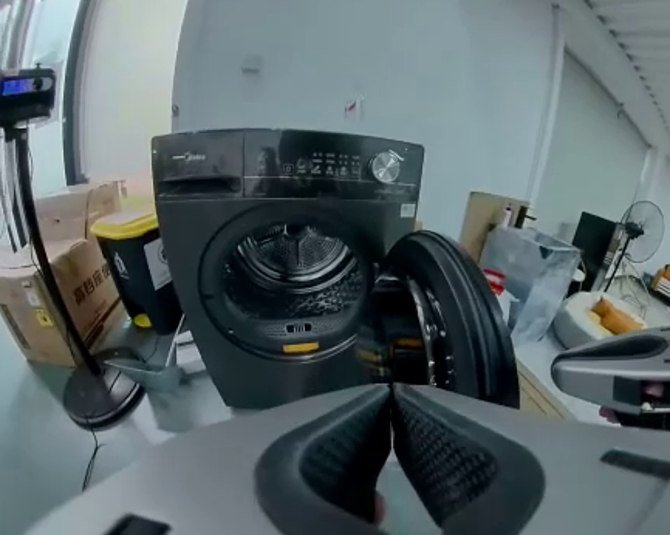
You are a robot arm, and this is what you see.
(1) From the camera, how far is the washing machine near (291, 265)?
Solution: 656 millimetres.
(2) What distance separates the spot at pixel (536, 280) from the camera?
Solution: 1102 millimetres.
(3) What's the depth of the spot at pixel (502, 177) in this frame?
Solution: 1388 millimetres.
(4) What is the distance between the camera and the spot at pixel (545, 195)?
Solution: 1615 millimetres.
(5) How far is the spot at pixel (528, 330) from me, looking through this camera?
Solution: 1312 millimetres.
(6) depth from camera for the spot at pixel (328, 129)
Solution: 1150 millimetres.
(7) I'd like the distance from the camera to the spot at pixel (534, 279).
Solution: 1112 millimetres.
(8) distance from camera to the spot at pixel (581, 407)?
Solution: 799 millimetres.
